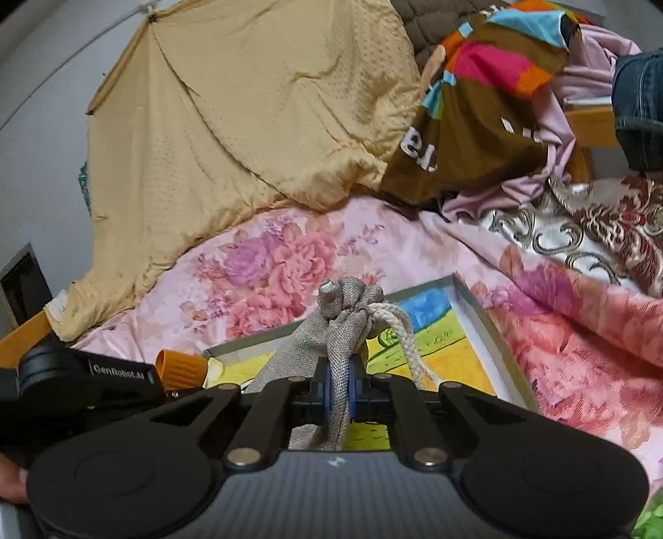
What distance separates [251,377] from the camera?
14.37 inches

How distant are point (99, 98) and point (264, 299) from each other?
1.17 meters

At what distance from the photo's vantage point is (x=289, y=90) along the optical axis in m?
0.85

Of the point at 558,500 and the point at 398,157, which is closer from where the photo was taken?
the point at 558,500

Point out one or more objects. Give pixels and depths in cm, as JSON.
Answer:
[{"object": "brown striped cloth", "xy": [484, 105], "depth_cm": 38.4}]

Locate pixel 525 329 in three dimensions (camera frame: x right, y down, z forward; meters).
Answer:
(0.170, 0.050, 0.238)

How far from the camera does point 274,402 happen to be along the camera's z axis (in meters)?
0.08

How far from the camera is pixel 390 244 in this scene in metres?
0.52

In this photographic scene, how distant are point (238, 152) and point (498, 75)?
64.8 cm

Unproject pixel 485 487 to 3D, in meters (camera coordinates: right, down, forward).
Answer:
(0.026, 0.037, 0.040)

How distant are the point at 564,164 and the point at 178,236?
783 mm

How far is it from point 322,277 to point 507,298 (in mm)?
319

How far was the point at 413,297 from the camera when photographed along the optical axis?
1.167ft

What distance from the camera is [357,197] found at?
0.64 meters

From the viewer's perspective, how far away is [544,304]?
9.87 inches

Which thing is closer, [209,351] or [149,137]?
[209,351]

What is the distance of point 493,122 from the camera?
377mm

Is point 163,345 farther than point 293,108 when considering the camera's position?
No
